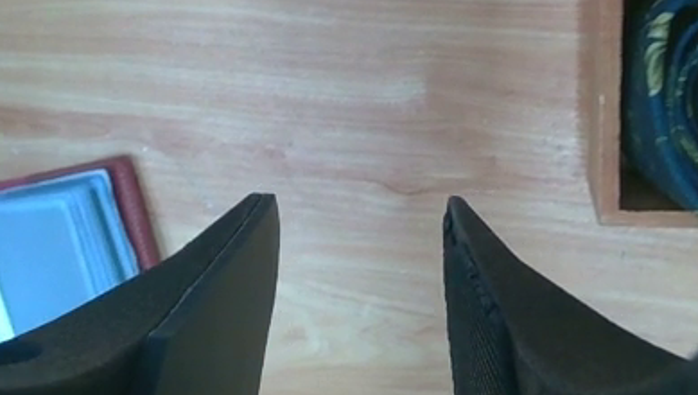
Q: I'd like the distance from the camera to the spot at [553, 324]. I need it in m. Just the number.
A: 0.084
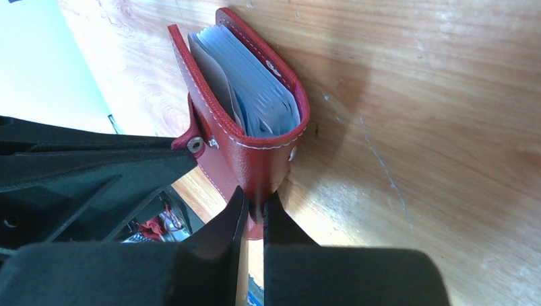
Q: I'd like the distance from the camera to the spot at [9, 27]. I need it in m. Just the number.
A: 0.521
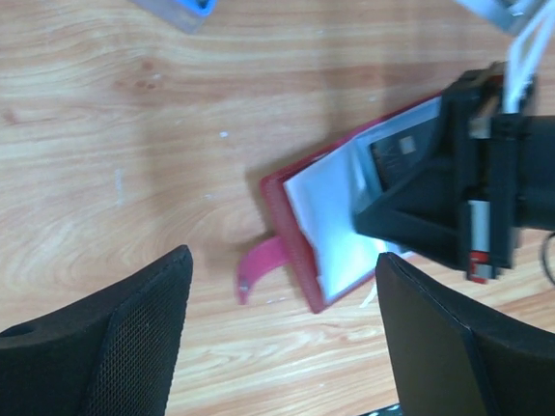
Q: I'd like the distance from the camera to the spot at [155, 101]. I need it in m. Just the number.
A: 0.246
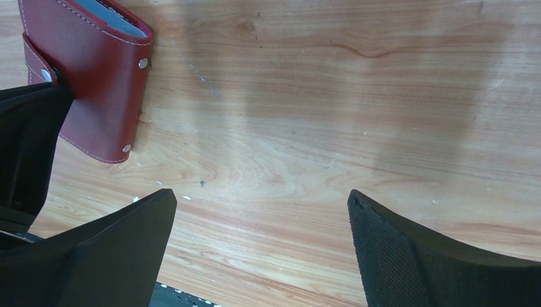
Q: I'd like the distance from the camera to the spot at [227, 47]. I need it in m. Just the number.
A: 0.161
